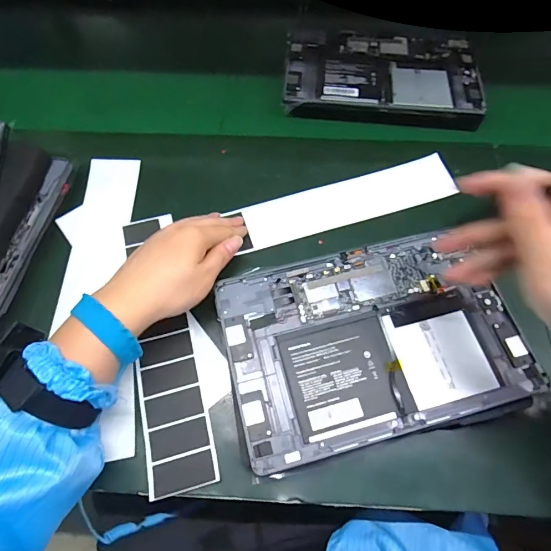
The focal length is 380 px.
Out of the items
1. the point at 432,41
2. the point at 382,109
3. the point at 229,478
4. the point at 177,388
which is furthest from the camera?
the point at 432,41

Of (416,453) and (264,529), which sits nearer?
(416,453)

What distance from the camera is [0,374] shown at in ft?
0.899

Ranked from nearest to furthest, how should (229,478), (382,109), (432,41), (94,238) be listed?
(229,478) → (94,238) → (382,109) → (432,41)

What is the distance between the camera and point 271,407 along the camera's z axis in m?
0.309

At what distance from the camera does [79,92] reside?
19.22 inches

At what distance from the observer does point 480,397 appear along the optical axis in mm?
307

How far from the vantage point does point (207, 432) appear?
32.1 centimetres

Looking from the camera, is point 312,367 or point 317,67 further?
point 317,67

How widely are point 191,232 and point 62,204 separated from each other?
18.6 cm

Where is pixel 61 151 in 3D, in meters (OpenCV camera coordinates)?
(-0.247, -0.143, 0.432)

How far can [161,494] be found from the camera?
11.83 inches

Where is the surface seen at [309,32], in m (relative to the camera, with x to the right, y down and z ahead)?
(0.048, -0.345, 0.532)

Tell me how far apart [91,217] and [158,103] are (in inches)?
7.37

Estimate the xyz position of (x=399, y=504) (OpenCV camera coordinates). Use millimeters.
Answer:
(101, 185, 303)

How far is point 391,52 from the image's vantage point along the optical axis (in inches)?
20.26

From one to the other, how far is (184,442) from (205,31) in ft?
2.315

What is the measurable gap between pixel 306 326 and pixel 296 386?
0.175ft

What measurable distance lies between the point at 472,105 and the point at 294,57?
0.790 ft

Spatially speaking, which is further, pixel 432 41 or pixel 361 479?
pixel 432 41

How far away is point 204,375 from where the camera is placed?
0.343 m

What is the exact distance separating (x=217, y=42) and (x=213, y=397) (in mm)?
661

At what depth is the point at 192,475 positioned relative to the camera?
0.306 metres
